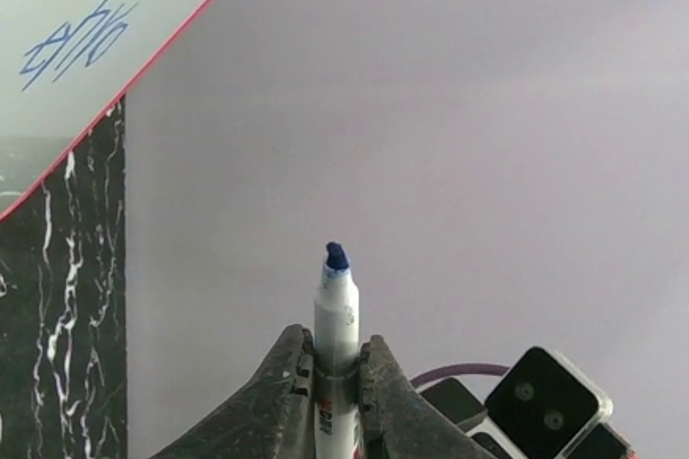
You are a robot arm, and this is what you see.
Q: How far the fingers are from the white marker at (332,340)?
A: 28 millimeters
